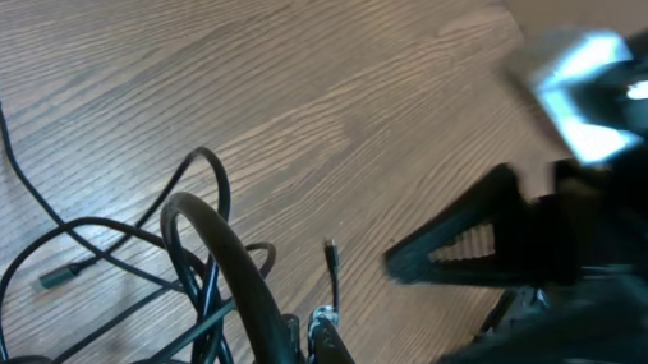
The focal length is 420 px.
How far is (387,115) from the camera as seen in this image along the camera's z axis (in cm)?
56.7

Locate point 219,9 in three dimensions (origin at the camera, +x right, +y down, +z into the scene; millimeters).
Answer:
(-120, -197, 472)

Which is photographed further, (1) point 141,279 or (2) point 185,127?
(2) point 185,127

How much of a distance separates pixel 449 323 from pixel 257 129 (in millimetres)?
334

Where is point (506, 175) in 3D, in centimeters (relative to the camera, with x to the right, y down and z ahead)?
(8.4, -0.3, 19.5)

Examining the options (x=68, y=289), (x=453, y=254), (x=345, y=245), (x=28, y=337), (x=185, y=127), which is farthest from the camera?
(x=345, y=245)

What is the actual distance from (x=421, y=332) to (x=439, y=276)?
0.319m

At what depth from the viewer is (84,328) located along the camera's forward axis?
319mm

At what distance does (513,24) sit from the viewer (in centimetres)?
82.6

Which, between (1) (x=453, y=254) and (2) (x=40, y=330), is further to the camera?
(2) (x=40, y=330)

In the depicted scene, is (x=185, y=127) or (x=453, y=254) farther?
(x=185, y=127)

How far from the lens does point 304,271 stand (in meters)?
0.435

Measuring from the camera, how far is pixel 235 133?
438 mm

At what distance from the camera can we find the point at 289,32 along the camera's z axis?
517 mm

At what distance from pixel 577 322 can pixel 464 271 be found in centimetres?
8.7

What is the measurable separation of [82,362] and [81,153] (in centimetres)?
17.1

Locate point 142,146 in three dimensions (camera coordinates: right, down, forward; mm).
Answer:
(-170, -34, 383)

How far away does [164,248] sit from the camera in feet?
1.201

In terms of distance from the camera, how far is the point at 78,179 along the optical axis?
13.64 inches

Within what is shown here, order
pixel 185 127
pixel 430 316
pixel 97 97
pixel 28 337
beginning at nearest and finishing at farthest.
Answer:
1. pixel 28 337
2. pixel 97 97
3. pixel 185 127
4. pixel 430 316

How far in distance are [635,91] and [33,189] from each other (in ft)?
1.263

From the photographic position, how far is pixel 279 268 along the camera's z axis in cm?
42.1

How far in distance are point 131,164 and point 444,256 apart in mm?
294
